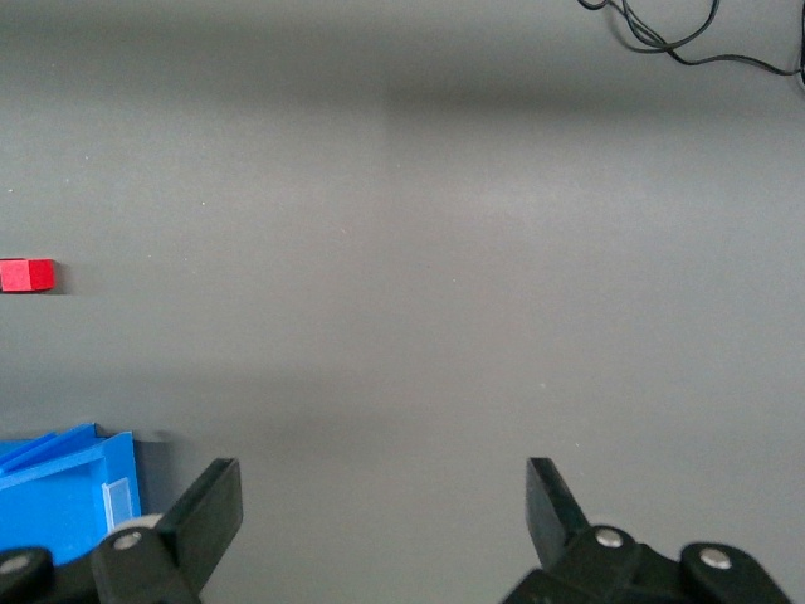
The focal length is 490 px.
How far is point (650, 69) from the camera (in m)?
0.539
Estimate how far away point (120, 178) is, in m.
0.574
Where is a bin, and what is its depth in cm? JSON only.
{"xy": [57, 498], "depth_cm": 61.6}
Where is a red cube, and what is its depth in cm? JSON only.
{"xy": [27, 274], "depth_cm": 56.2}
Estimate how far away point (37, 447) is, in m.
0.530
